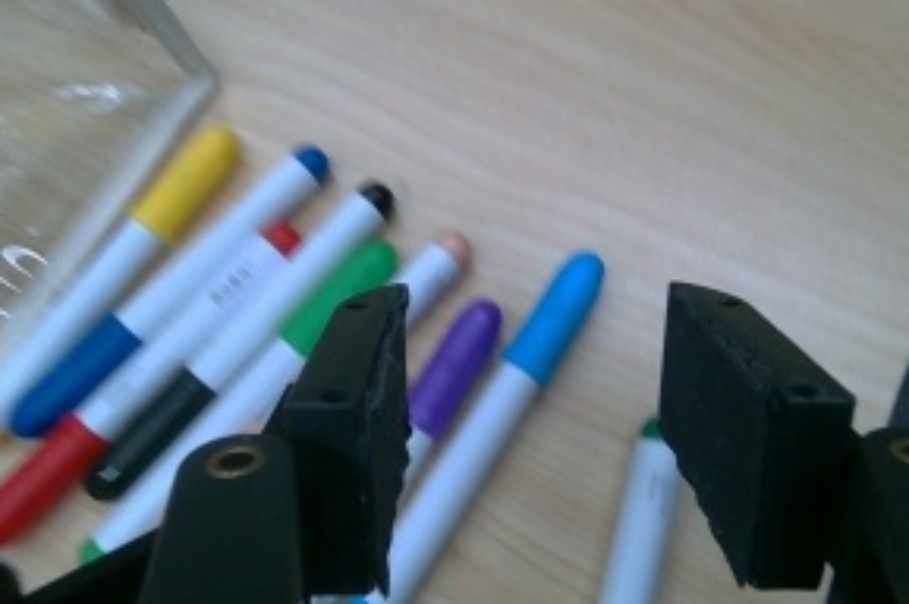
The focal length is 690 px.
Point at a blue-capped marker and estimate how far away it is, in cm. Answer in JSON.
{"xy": [133, 325], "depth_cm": 22.5}
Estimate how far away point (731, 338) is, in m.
0.084
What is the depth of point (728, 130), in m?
0.257
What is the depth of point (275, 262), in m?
0.232
